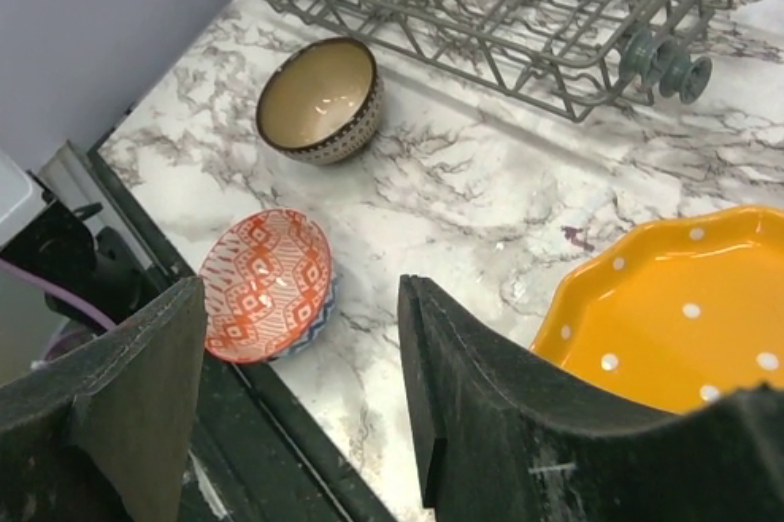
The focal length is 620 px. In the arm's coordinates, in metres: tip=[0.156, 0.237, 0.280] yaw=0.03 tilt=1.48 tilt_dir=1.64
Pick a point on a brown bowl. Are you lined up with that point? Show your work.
Brown bowl: at (321, 100)
Where the gripper would land if lowered straight down: (548, 486)
Error right in the picture ≈ -0.124 m
Error up in the picture ≈ 0.330 m
Picture right, in the arm's axes = (cos(yaw), sin(yaw)) = (cos(0.03), sin(0.03)) = (1.000, 0.030)
Picture up, in the arm's axes = (-sin(yaw), cos(yaw)) = (-0.030, 1.000)
Move = error right × picture right + error up × picture up = -0.124 × (1.000, 0.030) + 0.330 × (-0.030, 1.000) = (-0.134, 0.326) m
New position = tip + move = (0.156, 0.237) + (-0.134, 0.326) = (0.022, 0.563) m
Length of the move = √((-0.134)² + 0.326²) = 0.352 m
Lined up (within 0.02 m)? 0.352 ≥ 0.02, so no
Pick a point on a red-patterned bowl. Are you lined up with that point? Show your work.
Red-patterned bowl: at (269, 270)
Where the gripper would land if lowered straight down: (548, 486)
Error right in the picture ≈ -0.178 m
Error up in the picture ≈ 0.176 m
Picture right, in the arm's axes = (cos(yaw), sin(yaw)) = (cos(0.03), sin(0.03)) = (1.000, 0.030)
Picture up, in the arm's axes = (-sin(yaw), cos(yaw)) = (-0.030, 1.000)
Move = error right × picture right + error up × picture up = -0.178 × (1.000, 0.030) + 0.176 × (-0.030, 1.000) = (-0.183, 0.171) m
New position = tip + move = (0.156, 0.237) + (-0.183, 0.171) = (-0.027, 0.408) m
Length of the move = √((-0.183)² + 0.171²) = 0.250 m
Lined up (within 0.02 m)? 0.250 ≥ 0.02, so no
